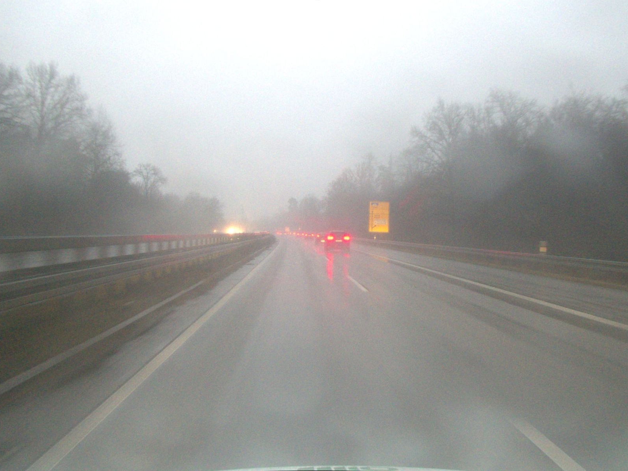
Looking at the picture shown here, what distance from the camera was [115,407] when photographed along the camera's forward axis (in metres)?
5.50

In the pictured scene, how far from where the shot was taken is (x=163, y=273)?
1822 centimetres

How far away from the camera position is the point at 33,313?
33.6ft

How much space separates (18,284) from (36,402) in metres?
3.46

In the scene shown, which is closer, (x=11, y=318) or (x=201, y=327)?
(x=11, y=318)

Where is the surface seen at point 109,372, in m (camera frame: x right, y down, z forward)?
(-2.23, 1.42, 6.92)

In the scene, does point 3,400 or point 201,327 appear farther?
point 201,327

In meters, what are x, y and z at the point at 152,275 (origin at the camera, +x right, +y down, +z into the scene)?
(-4.27, 1.00, 16.81)

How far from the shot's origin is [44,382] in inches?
252

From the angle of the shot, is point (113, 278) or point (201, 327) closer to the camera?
point (201, 327)

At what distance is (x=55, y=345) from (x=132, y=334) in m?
1.78

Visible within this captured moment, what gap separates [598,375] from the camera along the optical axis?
6.98m

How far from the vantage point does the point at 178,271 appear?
20.7 metres

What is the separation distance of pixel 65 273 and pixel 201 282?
763 centimetres

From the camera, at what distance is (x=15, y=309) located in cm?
835

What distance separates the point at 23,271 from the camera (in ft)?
28.5

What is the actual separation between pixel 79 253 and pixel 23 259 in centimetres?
275

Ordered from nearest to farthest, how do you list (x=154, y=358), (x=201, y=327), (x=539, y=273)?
(x=154, y=358), (x=201, y=327), (x=539, y=273)

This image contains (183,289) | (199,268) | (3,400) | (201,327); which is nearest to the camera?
(3,400)

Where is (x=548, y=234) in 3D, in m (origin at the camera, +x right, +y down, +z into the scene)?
(9.65, -0.03, 26.03)

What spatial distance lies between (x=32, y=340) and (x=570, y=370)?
6.54m

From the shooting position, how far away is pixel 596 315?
12.5 metres

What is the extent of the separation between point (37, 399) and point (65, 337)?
2429 mm
